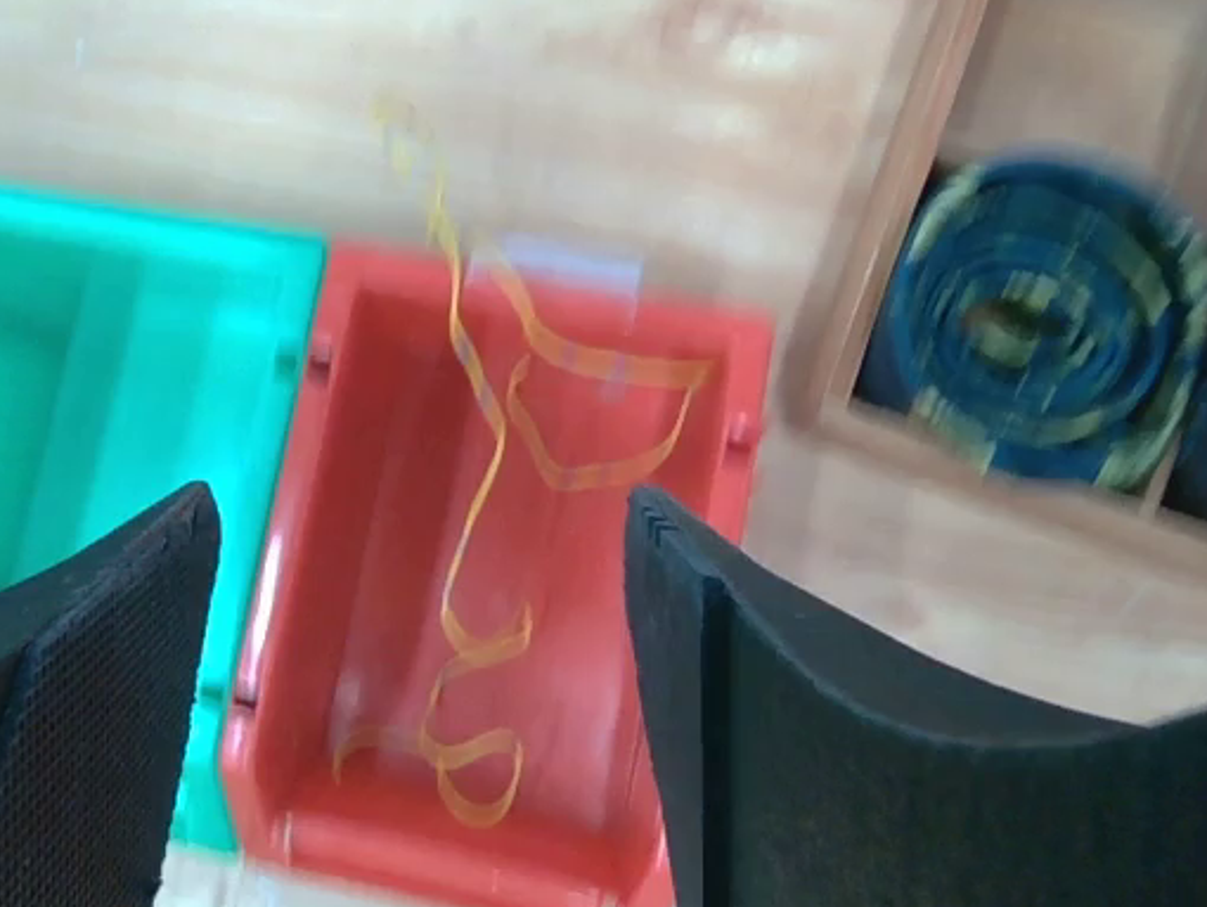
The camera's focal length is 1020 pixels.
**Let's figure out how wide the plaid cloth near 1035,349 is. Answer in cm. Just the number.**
8.1

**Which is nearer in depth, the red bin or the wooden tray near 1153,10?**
red bin

